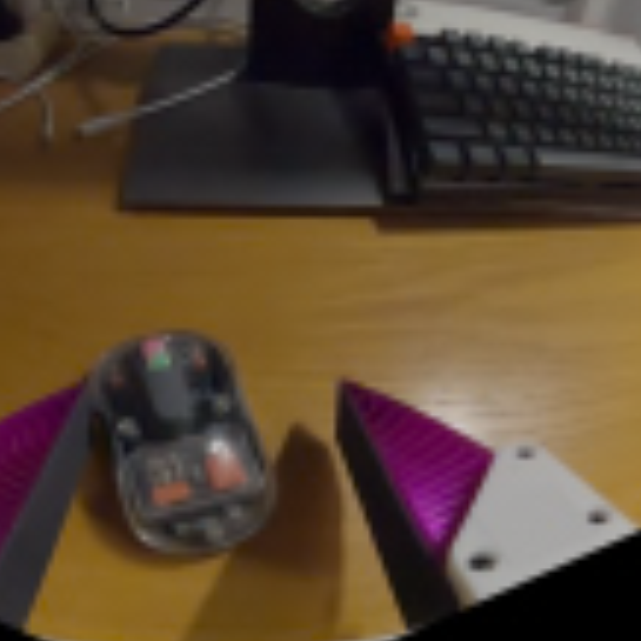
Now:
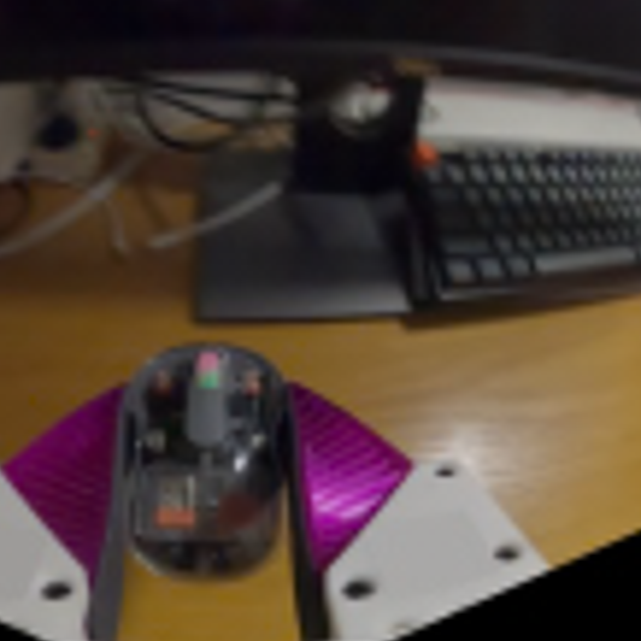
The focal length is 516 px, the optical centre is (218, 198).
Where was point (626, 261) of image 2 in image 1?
[640, 172]
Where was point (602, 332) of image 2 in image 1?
[616, 256]
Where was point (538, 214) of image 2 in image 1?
[536, 107]
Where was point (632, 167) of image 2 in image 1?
[637, 81]
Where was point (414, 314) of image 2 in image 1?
[388, 211]
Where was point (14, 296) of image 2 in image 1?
out of view
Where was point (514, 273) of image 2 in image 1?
[512, 164]
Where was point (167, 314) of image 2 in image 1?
[91, 201]
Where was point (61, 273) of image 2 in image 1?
out of view
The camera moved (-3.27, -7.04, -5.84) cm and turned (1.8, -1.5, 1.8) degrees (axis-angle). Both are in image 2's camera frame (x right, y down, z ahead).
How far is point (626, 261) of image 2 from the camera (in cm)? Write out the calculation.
In image 1: (640, 172)
Lens distortion: too large to triangulate
Estimated depth ≈ 32.3 cm
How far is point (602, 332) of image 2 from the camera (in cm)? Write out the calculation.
In image 1: (616, 256)
Lens distortion: too large to triangulate
Estimated depth ≈ 32.5 cm
